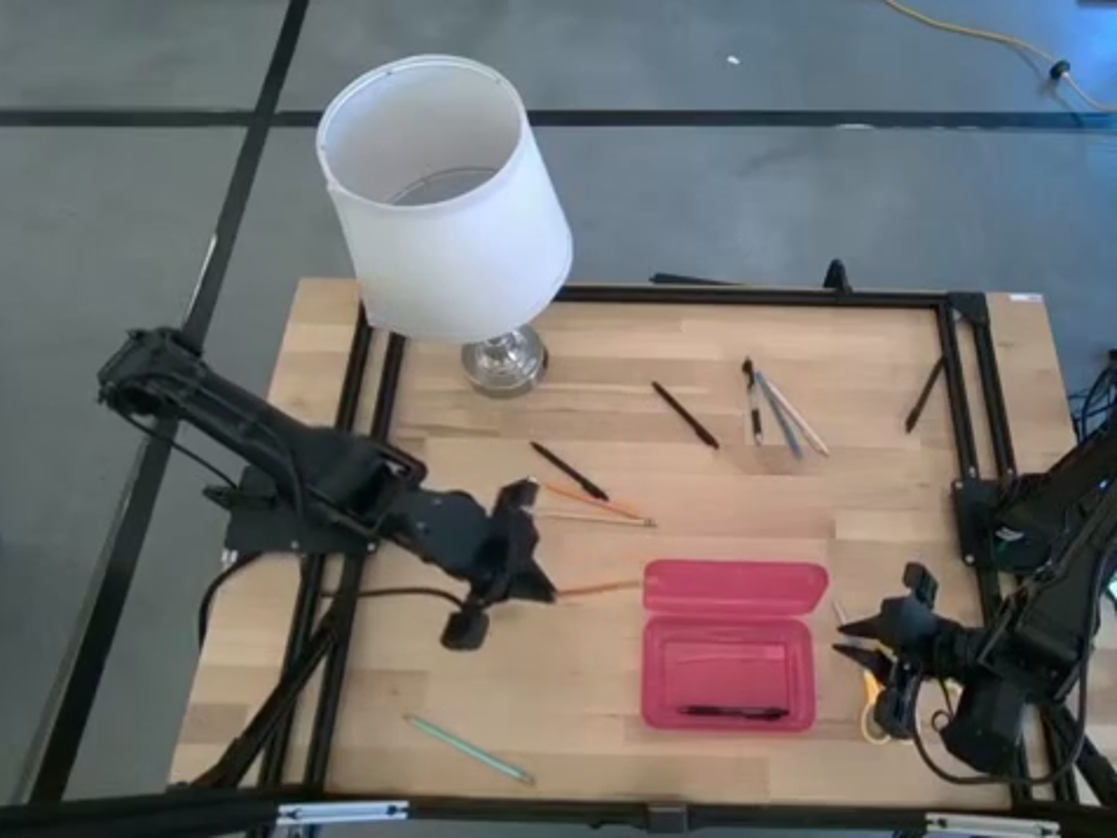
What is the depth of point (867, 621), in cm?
83.8
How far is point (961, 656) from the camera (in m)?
0.740
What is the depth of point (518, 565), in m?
0.695
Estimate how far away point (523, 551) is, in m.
0.700
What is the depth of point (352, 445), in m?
0.670
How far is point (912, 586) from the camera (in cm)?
81.2
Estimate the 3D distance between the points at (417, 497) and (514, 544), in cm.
10.8
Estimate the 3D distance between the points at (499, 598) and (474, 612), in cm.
3.5
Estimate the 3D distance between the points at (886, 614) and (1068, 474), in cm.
27.1
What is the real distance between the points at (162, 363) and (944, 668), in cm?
79.7
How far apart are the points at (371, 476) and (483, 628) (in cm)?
17.8
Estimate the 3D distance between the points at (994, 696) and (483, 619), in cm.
47.9
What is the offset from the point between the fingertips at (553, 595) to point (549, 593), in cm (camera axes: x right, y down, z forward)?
-0.3, -0.5, -1.3
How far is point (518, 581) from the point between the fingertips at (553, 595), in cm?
6.4
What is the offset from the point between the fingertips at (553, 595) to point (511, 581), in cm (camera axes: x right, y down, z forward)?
-3.4, -2.8, -5.8
